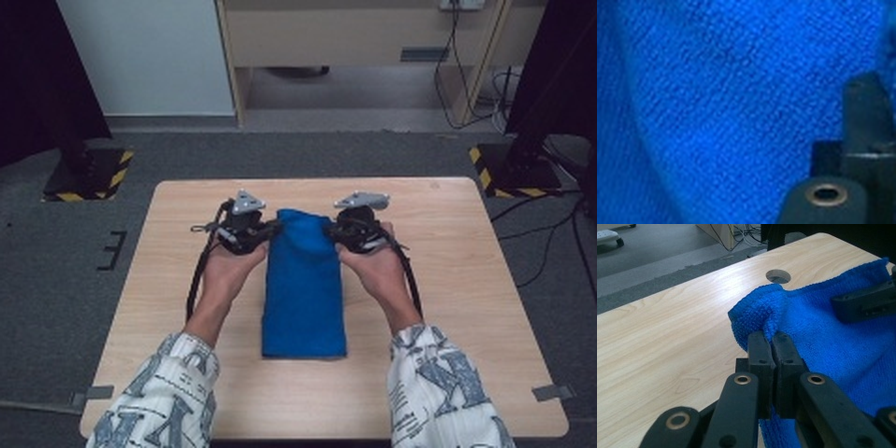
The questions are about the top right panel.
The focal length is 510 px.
nearest to cam (the spot at pixel [862, 101]|the blue cloth located at [707, 82]): the spot at pixel [862, 101]
nearest to cam (the spot at pixel [719, 150]|the spot at pixel [862, 138]): the spot at pixel [862, 138]
nearest to cam (the spot at pixel [859, 122]|the spot at pixel [766, 117]): the spot at pixel [859, 122]
depth to the spot at pixel [789, 17]: 103 mm
